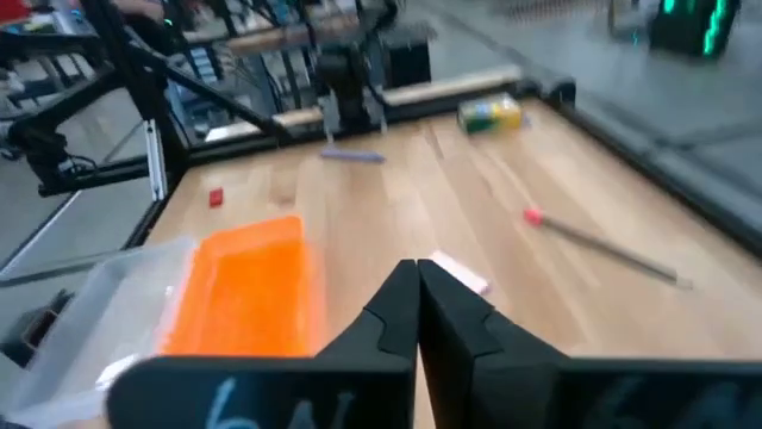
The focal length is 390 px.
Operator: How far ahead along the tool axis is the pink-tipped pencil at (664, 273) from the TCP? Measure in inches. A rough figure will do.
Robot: 10 inches
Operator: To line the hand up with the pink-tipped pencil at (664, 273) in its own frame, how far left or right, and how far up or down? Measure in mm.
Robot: right 275 millimetres; down 135 millimetres
